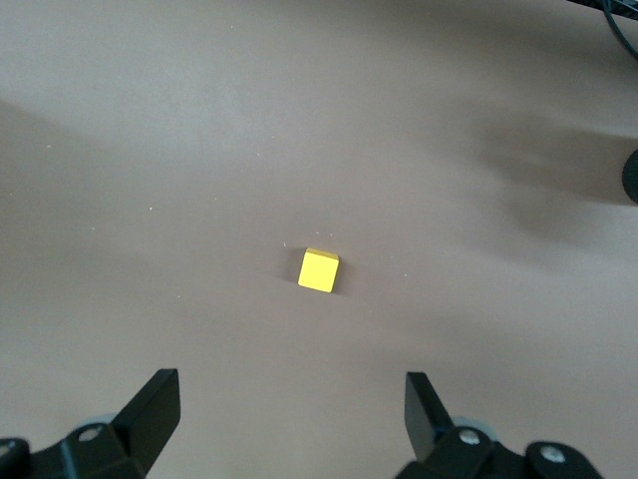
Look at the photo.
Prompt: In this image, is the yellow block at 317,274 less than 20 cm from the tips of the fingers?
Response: no

